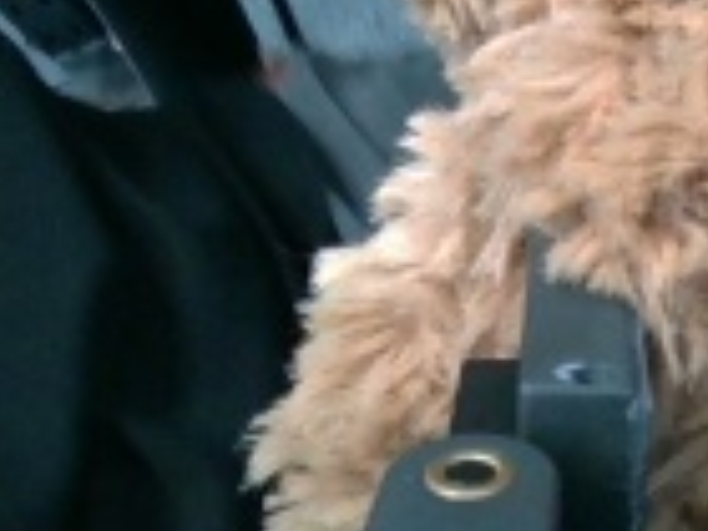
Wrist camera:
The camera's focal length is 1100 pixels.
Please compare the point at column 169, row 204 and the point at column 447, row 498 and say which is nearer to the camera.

The point at column 447, row 498.

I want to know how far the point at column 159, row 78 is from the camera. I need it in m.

Around 0.598 m.

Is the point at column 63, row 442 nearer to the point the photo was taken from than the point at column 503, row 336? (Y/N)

N.

